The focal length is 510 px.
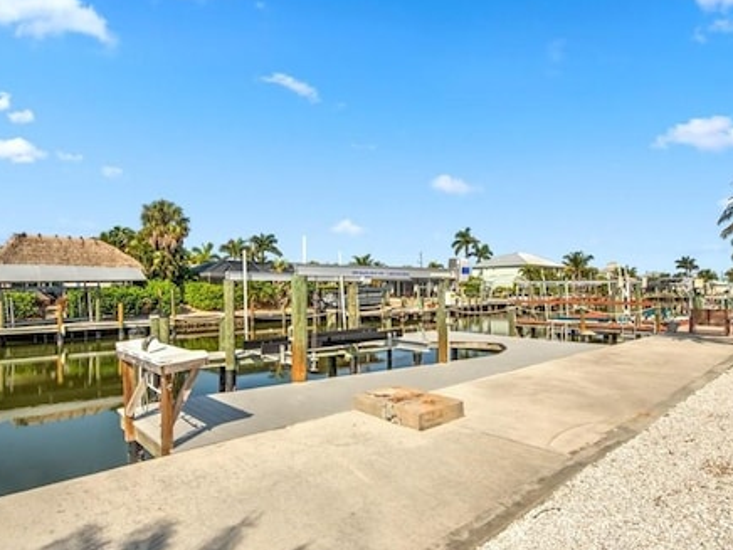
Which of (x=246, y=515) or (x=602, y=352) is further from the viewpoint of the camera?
(x=602, y=352)

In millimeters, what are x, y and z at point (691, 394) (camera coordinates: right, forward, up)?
(5788, 9081, -2136)

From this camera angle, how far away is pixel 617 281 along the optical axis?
86.6 ft

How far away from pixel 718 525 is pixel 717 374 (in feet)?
27.6

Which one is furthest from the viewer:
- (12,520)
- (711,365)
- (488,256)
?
(488,256)

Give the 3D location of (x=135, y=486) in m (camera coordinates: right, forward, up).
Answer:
(-2.19, 4.79, -2.01)

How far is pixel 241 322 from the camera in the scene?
30.2 meters

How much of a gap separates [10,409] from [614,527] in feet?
44.0

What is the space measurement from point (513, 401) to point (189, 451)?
5.07 meters

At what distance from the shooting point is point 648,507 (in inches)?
175

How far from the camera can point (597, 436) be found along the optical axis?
655 cm

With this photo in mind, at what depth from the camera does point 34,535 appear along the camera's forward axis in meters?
3.83

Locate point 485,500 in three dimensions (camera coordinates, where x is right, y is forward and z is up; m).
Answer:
(1.07, 4.57, -2.04)

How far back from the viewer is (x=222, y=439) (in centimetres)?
641

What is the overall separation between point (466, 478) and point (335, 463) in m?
1.39

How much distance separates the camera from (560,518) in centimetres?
422

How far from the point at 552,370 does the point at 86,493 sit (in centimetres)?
931

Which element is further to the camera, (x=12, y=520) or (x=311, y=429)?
(x=311, y=429)

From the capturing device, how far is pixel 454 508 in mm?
4399

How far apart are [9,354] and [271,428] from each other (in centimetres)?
1912

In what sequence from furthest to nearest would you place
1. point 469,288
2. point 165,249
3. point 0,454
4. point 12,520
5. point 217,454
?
1. point 469,288
2. point 165,249
3. point 0,454
4. point 217,454
5. point 12,520

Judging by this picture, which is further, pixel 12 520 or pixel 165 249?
pixel 165 249

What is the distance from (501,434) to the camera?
21.4 feet
